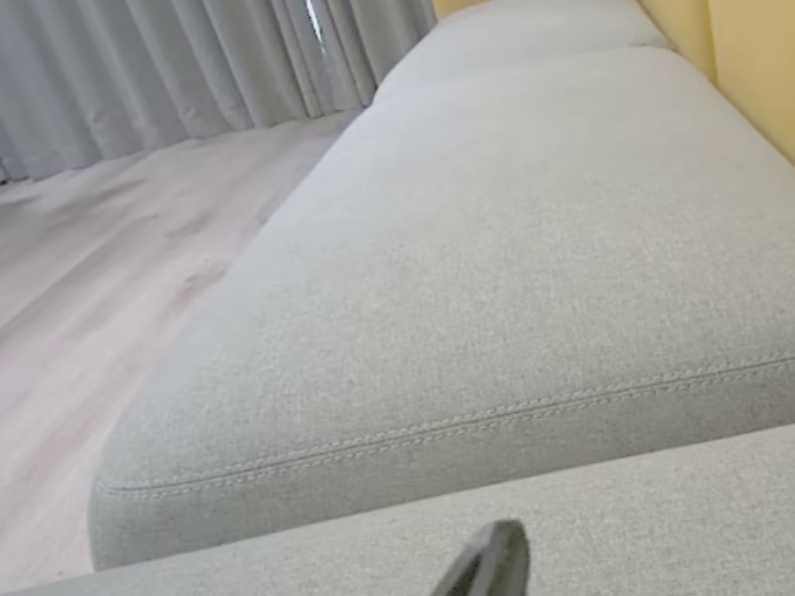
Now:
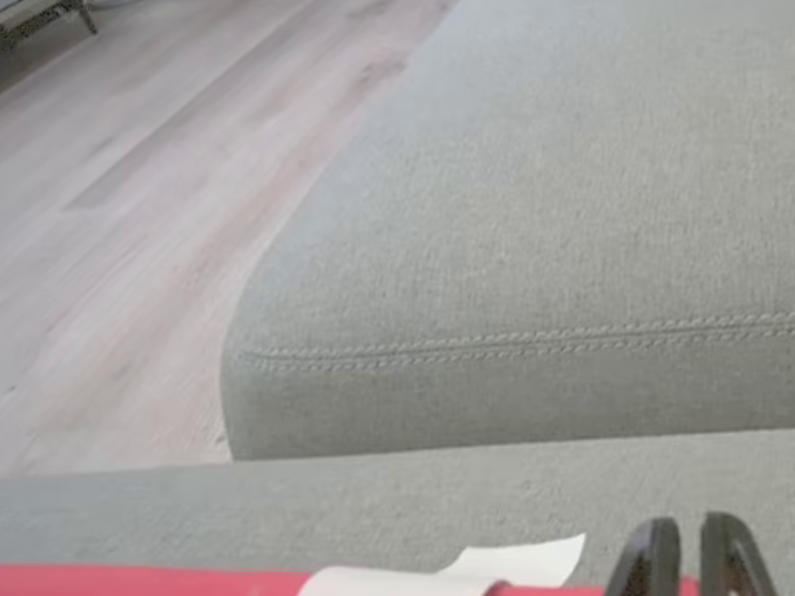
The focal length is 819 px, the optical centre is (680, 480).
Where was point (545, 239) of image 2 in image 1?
[387, 360]
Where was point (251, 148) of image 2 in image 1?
[73, 361]
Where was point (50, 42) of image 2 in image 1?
out of view
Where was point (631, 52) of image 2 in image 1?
[444, 220]
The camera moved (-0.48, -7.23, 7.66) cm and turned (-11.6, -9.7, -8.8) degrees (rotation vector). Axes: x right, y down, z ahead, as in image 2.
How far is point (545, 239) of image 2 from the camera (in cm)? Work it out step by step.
Match in image 1: (387, 360)
Lens distortion: small
With the camera's turn undone = (387, 360) rotated by (11.6, 9.7, 8.8) degrees = (558, 158)
Disparity in y = 158 − 239 = -81 px
Pixels from centre = 158 − 480 = -322 px
Depth = (focal length × move down − pixels from centre × move ahead) / disparity = (819 × (-7.23) − (-322) × 7.66) / (-81) = (-5921.37 − (-2466.52)) / (-81) = -3454.85 / (-81) = 42.7 cm
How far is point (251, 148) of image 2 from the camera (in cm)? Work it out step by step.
Match in image 1: (73, 361)
Lens distortion: too large to triangulate
Depth ≈ 153.0 cm
